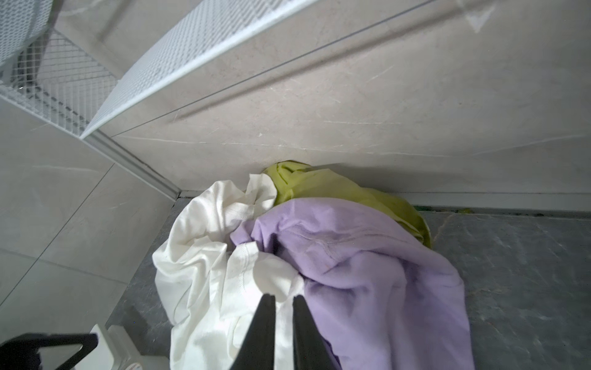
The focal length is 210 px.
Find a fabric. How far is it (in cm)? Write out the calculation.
Position in the image: (300, 181)
Opposite edges: (271, 178), (424, 221)
Size in pixels = sqrt((424 - 271)^2 + (221 - 178)^2) = 159 px
Actual size ≈ 22.6 cm
Distance = focal length * actual size / size in pixels = 210 * 22.6 / 159 = 29.8 cm
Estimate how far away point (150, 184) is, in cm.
66.1
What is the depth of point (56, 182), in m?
0.505
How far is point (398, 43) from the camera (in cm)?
17.5
